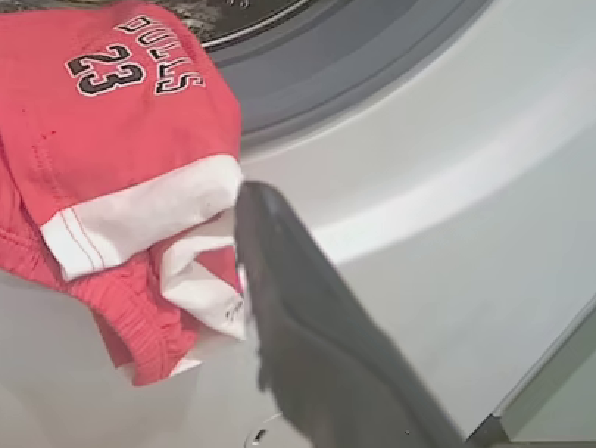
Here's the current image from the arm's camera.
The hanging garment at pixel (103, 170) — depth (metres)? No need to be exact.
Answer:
about 0.31 m
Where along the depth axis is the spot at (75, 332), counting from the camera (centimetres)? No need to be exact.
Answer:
about 42 cm
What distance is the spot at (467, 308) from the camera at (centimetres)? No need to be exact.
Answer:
about 47 cm
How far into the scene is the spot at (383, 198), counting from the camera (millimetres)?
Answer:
about 409 mm
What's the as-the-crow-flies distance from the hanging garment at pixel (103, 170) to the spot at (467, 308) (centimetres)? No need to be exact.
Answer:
about 25 cm
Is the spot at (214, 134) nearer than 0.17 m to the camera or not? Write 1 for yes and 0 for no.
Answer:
0
